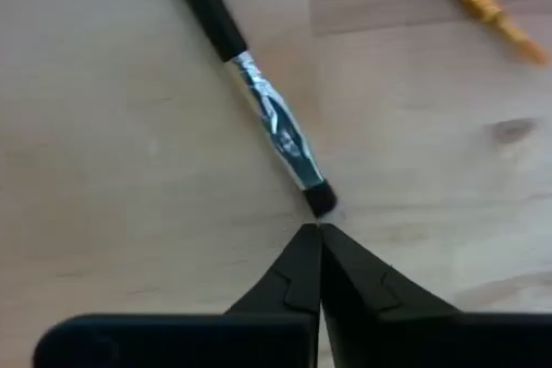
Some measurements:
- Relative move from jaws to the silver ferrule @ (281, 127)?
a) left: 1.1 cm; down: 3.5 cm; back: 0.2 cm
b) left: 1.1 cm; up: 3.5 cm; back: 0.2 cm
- b
